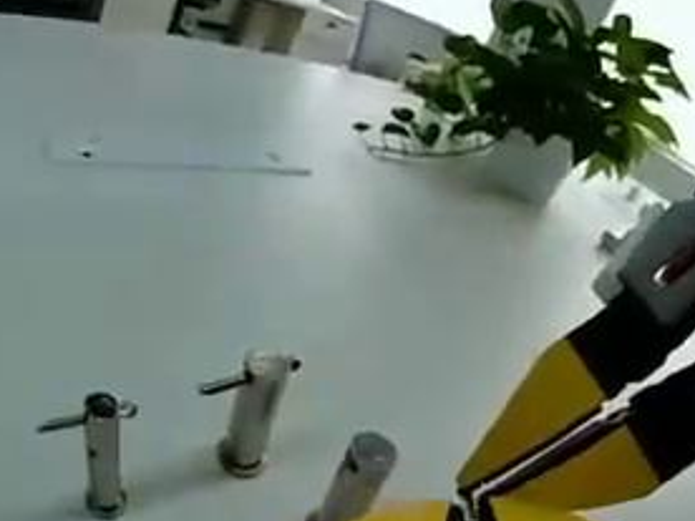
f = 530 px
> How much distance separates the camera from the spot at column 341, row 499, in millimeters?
~204 mm
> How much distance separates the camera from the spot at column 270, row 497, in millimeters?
~235 mm
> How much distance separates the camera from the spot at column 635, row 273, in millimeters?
~123 mm
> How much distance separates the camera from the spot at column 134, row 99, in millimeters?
~607 mm
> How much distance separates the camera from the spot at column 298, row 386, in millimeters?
~308 mm
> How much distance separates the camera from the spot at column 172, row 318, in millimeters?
~318 mm
